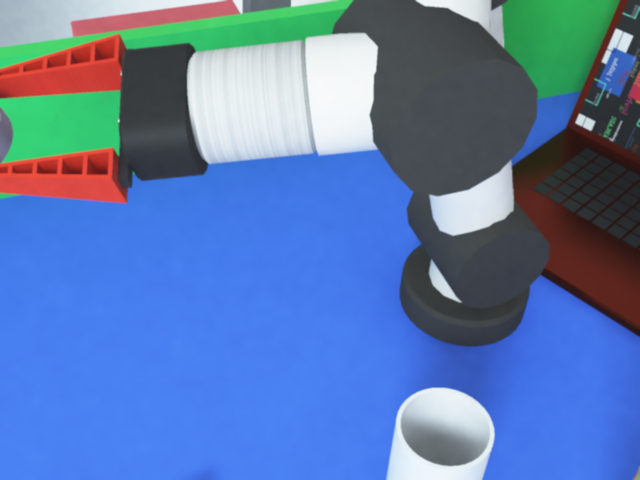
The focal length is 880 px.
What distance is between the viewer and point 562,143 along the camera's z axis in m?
1.042

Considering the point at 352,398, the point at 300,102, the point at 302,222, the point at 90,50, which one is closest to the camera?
the point at 300,102

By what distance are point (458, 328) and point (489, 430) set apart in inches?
6.69

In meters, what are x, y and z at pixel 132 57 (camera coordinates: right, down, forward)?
(-0.114, -0.111, 0.530)

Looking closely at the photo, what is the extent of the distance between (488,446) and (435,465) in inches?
1.70

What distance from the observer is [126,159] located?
0.525 meters

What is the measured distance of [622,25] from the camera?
39.14 inches

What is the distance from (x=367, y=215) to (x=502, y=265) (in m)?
0.223

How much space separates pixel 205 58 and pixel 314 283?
1.280 ft

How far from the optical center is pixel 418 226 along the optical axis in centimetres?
80.5

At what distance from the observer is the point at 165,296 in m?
0.851

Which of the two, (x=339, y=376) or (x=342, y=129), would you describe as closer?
(x=342, y=129)

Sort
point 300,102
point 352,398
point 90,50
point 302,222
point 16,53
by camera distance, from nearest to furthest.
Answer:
point 300,102, point 90,50, point 352,398, point 16,53, point 302,222

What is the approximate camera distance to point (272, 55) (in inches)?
20.14

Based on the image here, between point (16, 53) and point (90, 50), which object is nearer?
point (90, 50)

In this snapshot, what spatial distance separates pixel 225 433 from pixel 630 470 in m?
0.339

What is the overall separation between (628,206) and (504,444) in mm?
353

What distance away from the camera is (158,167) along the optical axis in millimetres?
527

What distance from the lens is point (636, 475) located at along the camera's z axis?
59.8cm

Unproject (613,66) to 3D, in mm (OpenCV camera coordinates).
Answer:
(339, -201, 1012)

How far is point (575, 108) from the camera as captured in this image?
1.055 meters

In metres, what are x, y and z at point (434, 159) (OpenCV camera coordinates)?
(0.066, -0.046, 0.503)

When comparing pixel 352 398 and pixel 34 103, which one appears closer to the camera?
pixel 352 398
